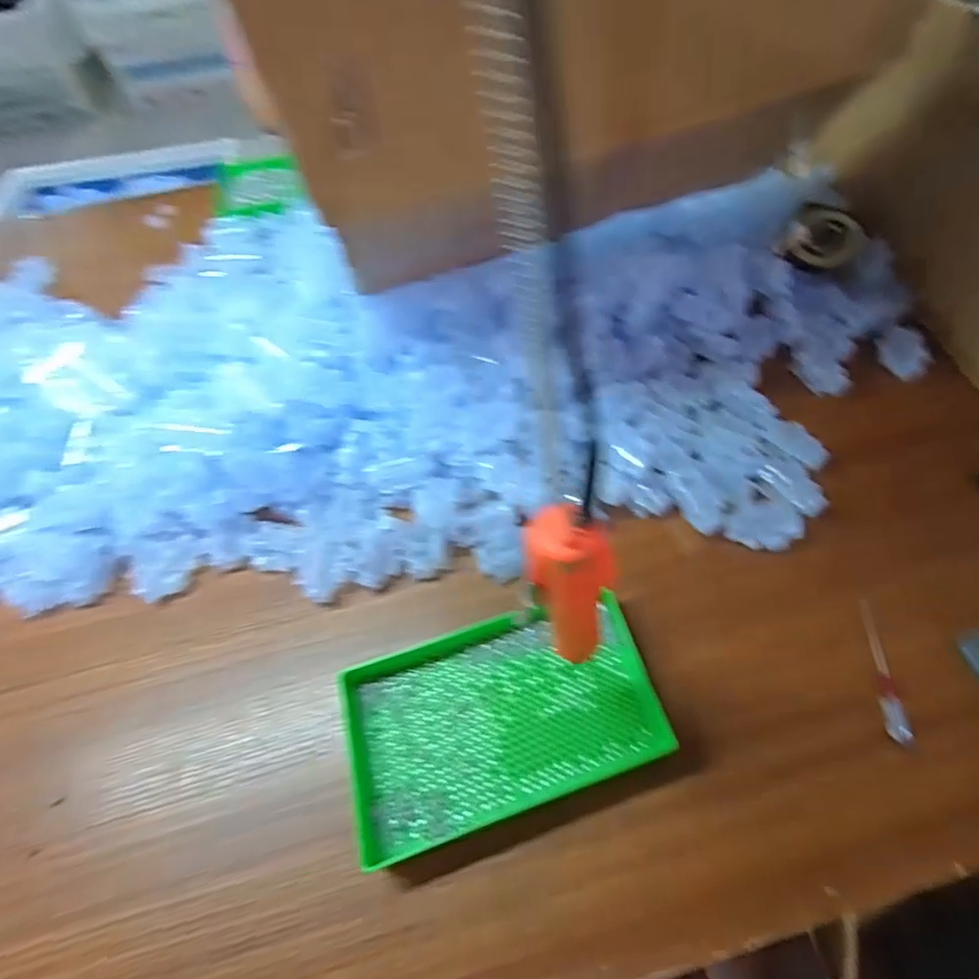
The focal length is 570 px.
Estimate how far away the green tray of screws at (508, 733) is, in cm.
47.9
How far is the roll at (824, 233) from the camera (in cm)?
73.3
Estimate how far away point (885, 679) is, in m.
0.478
